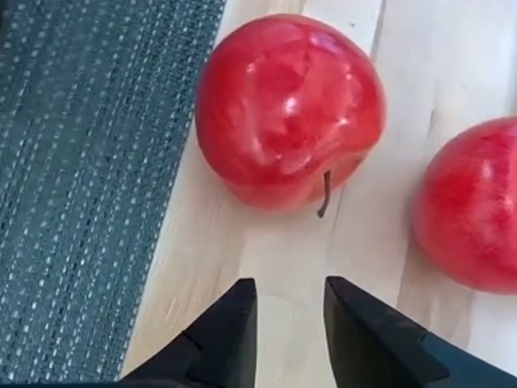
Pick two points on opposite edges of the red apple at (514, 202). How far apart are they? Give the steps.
Real size ~ 7.6 cm
Edges: (514, 118), (514, 293)
Apparent size = 293 - 118 = 175 px
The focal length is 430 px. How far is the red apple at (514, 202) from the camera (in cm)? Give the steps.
Depth = focal length * real size / apparent size = 430 * 7.6 / 175 = 18.7 cm
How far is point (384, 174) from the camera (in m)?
0.239
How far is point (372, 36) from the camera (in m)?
0.250
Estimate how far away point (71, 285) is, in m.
0.200
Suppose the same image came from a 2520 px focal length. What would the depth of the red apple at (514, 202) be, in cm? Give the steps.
Depth = focal length * real size / apparent size = 2520 * 7.6 / 175 = 109.4 cm
